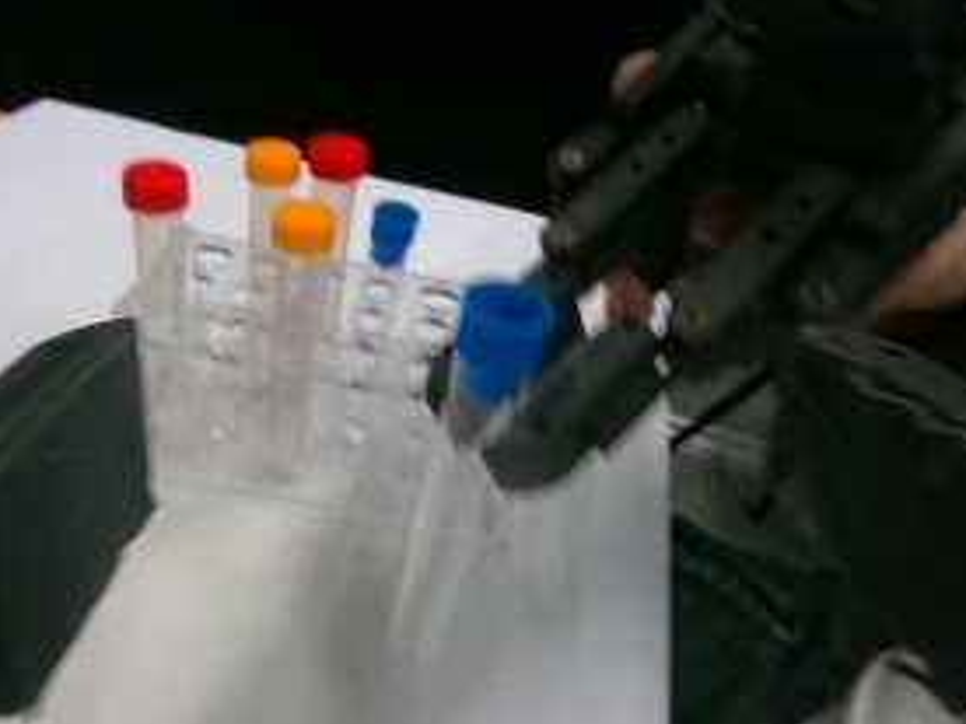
Suppose the camera faces due south. Is the blue cap seen at (505,330) on the west or east side of the red cap seen at (155,183)?
Answer: west
If the camera pans left, does the red cap seen at (155,183) leave the frame later or earlier than whatever is at the centre right now?
Answer: later
